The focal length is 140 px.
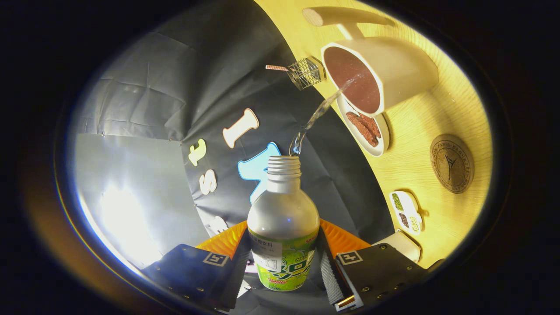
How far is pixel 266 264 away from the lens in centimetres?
10.0

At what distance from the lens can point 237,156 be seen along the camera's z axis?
0.812 m

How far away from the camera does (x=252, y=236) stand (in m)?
0.103

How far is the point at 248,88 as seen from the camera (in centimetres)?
81.5

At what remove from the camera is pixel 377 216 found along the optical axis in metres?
0.470

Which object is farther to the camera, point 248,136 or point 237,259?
point 248,136

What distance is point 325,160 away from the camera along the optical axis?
58.7 centimetres

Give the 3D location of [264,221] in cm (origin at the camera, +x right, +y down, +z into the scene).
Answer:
(-1.4, 4.9, 9.6)

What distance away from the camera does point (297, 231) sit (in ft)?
0.303

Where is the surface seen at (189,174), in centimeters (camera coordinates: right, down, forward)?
(-84.4, 12.0, 108.8)

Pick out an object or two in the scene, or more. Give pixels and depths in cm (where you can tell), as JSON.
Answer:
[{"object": "bottle", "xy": [283, 245], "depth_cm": 9.1}, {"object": "tilted worktop", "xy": [420, 144]}, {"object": "round brown coaster", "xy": [452, 163]}, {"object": "white cup", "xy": [380, 72], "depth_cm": 4.7}, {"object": "clear stream", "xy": [317, 116]}, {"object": "small white dish", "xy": [367, 129], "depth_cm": 27.0}]

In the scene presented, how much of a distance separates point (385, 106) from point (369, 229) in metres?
0.635

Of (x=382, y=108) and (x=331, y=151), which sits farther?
(x=331, y=151)

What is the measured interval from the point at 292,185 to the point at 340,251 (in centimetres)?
6.8

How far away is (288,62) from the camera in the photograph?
71.7 cm

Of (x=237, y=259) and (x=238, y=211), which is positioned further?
(x=238, y=211)

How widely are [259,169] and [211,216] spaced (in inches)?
24.75

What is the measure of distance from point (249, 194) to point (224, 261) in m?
0.724
